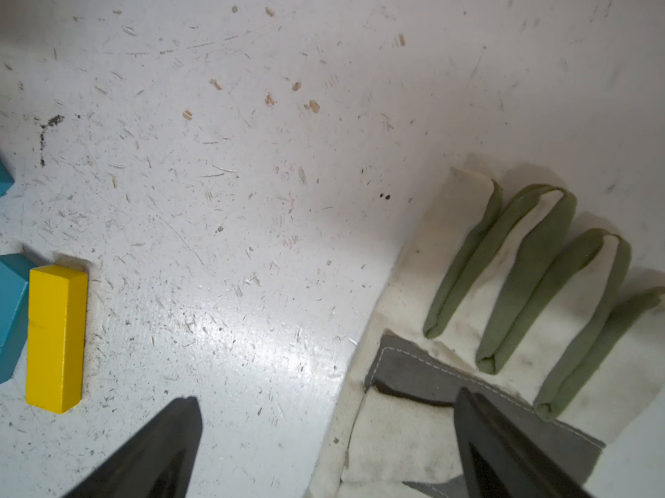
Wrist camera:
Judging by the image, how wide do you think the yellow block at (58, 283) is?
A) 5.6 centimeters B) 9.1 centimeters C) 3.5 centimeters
C) 3.5 centimeters
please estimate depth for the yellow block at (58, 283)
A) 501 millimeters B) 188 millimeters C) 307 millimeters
B) 188 millimeters
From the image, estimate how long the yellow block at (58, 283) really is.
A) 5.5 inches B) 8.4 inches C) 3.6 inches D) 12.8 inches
C) 3.6 inches
